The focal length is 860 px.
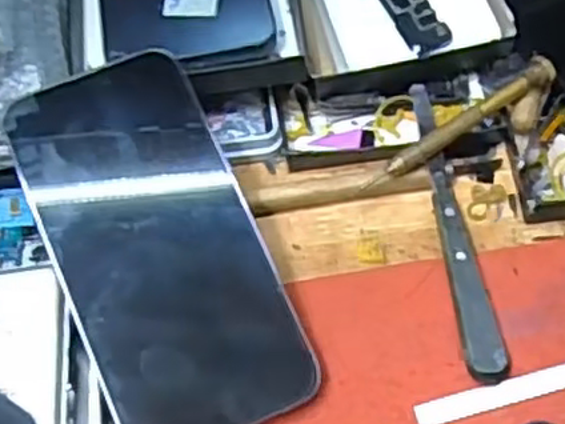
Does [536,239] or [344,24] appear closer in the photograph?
[536,239]

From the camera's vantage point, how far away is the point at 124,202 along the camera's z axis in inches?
13.39

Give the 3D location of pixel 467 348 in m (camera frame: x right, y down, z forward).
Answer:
(0.072, 0.053, 0.328)

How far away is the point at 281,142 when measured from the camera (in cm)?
40.2

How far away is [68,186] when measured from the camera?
0.344m

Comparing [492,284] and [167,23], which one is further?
[167,23]

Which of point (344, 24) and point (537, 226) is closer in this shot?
point (537, 226)

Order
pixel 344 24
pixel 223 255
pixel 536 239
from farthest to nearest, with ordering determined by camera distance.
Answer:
pixel 344 24, pixel 536 239, pixel 223 255

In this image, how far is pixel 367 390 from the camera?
1.086 ft

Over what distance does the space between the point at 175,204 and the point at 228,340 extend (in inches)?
2.26

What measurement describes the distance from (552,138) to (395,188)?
79mm

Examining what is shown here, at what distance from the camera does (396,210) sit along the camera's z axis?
0.385 m

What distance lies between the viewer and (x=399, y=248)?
1.223 feet

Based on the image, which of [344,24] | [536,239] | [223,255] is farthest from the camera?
[344,24]

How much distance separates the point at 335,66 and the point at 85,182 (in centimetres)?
13.2

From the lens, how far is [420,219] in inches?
14.98

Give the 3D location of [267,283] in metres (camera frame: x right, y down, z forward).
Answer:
(-0.006, 0.028, 0.335)

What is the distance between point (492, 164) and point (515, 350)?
95mm

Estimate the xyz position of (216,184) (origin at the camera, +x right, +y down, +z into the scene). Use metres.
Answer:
(-0.026, -0.011, 0.344)

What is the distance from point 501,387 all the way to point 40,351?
0.179 metres

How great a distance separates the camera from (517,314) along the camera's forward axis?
0.346 metres

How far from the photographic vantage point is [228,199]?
1.117ft

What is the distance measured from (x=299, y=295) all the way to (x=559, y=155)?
0.138 m
